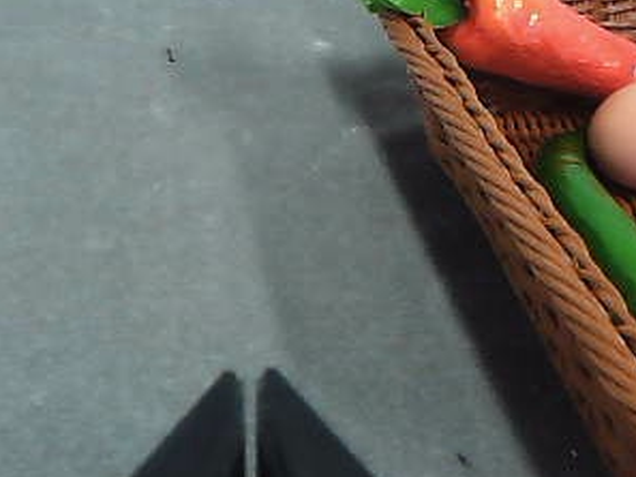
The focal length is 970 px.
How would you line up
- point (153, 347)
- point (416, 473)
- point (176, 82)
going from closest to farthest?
point (416, 473) < point (153, 347) < point (176, 82)

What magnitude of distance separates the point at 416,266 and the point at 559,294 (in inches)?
4.20

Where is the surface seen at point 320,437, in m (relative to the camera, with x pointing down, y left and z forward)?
(0.021, 0.000, 0.104)

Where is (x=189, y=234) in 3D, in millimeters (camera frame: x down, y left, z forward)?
(-2, 47, 354)

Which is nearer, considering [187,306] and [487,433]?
[487,433]

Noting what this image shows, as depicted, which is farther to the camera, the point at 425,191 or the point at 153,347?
the point at 425,191

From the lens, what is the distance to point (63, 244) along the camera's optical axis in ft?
1.12

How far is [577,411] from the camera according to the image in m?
0.30

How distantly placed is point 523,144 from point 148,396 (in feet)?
0.64

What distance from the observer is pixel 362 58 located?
0.48m

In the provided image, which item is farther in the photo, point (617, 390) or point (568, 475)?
point (568, 475)

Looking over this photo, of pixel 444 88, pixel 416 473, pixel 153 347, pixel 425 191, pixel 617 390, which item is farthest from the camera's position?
pixel 425 191

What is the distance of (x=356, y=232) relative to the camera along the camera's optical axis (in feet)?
1.20

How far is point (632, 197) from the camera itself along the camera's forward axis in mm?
376

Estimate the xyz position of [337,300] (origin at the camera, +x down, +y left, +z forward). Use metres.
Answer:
(0.021, -0.006, 0.332)

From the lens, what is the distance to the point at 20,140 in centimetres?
39.6

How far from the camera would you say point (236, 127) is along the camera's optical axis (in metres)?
0.42

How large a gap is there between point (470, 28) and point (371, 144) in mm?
68

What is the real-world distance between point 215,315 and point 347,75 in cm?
18.8

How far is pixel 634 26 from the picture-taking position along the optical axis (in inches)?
17.28

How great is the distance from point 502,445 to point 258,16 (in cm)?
30.3

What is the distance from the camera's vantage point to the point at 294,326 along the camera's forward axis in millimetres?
320

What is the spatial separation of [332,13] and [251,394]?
290 mm
